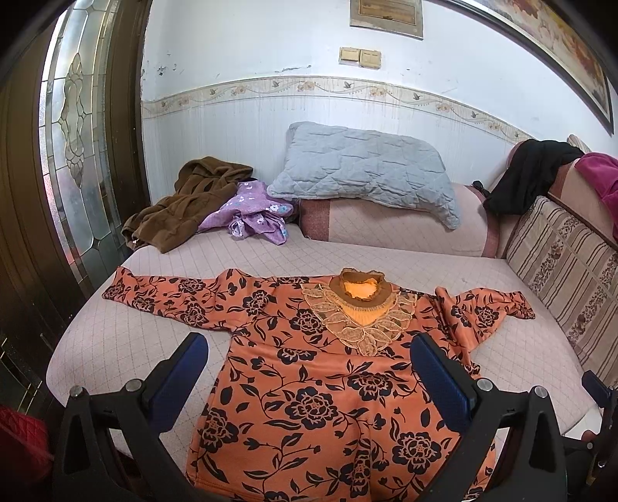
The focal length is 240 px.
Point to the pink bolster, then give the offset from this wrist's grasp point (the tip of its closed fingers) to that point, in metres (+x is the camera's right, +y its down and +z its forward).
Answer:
(393, 228), offset (0.282, -0.157, 0.608)

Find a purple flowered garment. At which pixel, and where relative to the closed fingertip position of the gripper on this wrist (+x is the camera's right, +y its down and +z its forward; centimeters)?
(251,212), offset (-16.3, -18.7, 53.2)

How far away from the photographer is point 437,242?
0.740m

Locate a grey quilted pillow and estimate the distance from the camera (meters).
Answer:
(363, 170), 0.652 meters

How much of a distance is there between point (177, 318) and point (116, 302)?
204 mm

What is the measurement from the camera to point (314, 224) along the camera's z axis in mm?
775

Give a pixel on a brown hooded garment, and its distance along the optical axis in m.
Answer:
(185, 201), 0.702 m

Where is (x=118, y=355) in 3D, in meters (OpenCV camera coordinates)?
(-0.361, 0.170, 0.319)

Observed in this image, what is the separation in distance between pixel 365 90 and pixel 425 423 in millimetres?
1057

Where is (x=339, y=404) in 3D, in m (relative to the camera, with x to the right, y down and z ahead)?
(0.046, 0.204, 0.304)

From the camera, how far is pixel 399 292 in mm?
530

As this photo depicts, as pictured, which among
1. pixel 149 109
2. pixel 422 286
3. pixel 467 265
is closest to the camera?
pixel 422 286

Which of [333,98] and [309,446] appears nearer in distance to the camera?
[309,446]

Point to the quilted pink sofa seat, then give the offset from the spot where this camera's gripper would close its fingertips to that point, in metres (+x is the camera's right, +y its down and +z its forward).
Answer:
[128,347], offset (-0.346, 0.123, 0.208)

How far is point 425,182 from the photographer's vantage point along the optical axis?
0.641 m

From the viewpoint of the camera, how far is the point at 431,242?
0.742 metres

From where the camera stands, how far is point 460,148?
2.634 feet

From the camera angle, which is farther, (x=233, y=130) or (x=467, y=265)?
(x=233, y=130)

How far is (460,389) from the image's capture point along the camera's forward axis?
6.2 centimetres

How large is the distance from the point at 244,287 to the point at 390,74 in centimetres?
97.0

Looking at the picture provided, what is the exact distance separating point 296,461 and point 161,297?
1.437 ft

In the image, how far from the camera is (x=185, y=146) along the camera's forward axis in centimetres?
92.0
